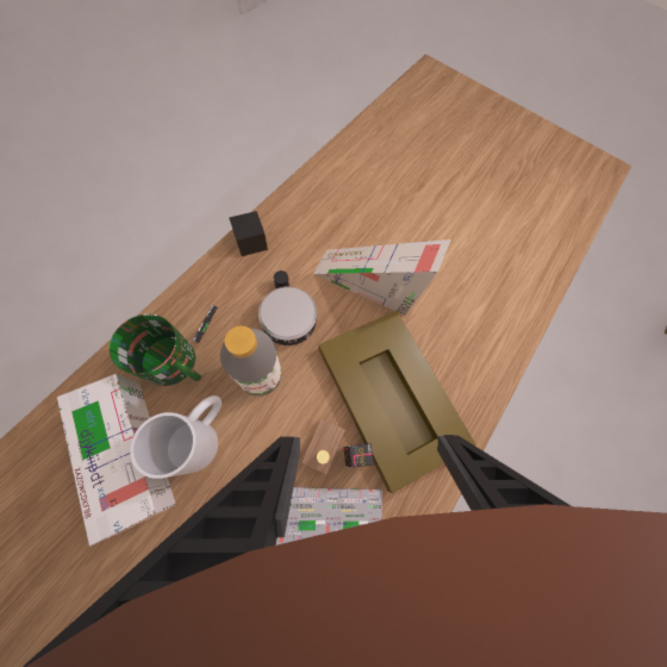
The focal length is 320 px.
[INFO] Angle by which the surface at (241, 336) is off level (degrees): 0 deg
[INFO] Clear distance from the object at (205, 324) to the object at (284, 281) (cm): 9.3 cm
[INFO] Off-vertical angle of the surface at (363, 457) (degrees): 90 deg
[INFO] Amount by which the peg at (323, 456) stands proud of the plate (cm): 3.5 cm
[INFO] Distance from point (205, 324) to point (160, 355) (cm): 7.5 cm
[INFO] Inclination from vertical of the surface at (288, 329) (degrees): 89 deg
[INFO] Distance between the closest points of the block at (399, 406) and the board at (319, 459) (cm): 1.7 cm
